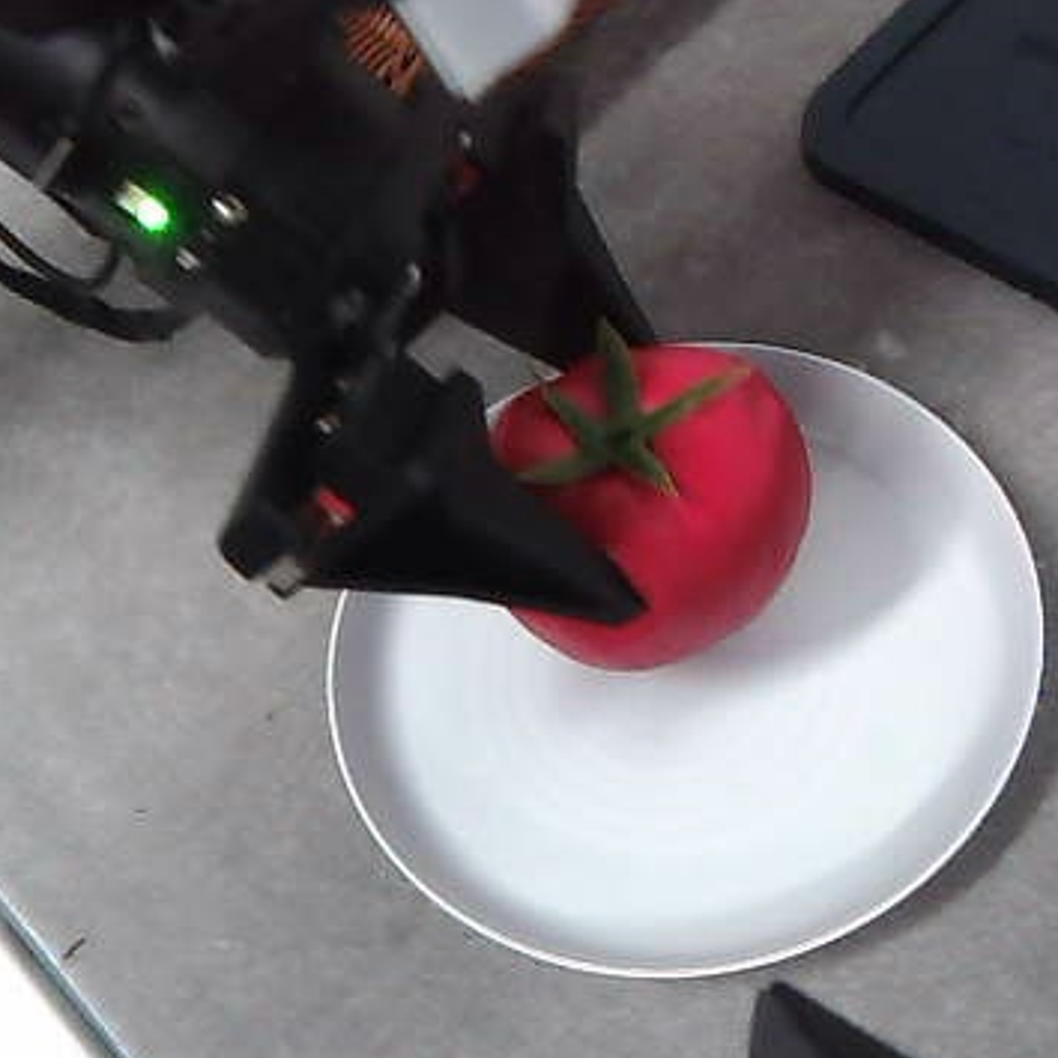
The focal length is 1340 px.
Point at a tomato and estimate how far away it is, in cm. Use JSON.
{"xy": [673, 458], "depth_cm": 31.3}
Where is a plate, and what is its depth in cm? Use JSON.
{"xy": [715, 814], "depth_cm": 35.1}
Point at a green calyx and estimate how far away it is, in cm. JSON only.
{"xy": [614, 440], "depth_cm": 31.3}
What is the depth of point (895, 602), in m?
0.356
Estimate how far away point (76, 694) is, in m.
0.443
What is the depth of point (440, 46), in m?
0.241
